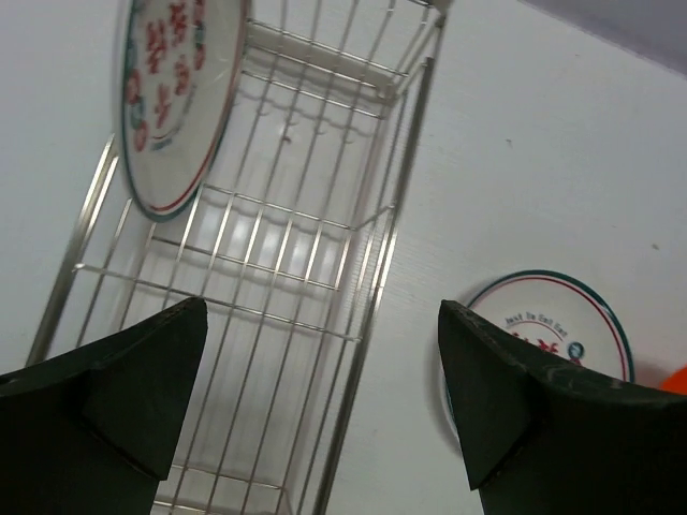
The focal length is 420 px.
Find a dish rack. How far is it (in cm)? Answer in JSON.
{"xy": [284, 238], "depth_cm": 38.2}
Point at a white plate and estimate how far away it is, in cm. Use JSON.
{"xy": [547, 308], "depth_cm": 41.8}
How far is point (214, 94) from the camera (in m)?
0.345
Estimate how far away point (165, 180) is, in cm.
28.6
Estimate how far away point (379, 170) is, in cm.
41.7
